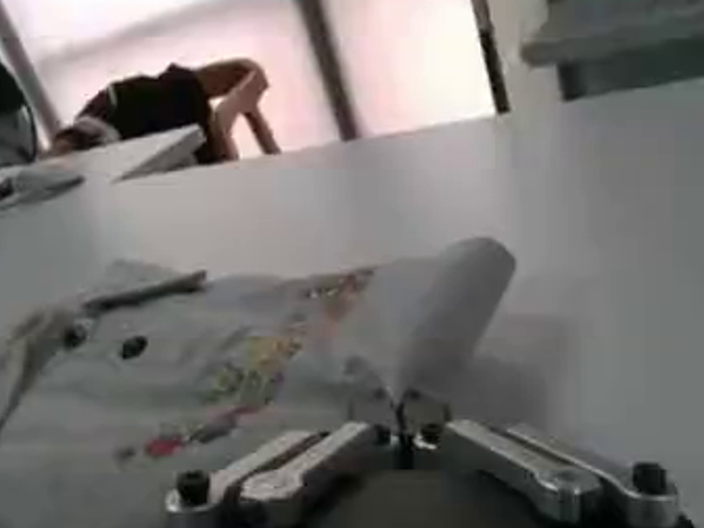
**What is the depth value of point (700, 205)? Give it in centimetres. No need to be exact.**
34 centimetres

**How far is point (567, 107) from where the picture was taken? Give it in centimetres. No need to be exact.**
54 centimetres

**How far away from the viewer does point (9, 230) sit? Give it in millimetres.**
789 millimetres

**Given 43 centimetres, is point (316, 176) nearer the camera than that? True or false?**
false

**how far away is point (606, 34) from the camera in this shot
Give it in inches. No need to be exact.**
38 inches

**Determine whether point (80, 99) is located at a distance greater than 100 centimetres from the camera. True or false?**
true

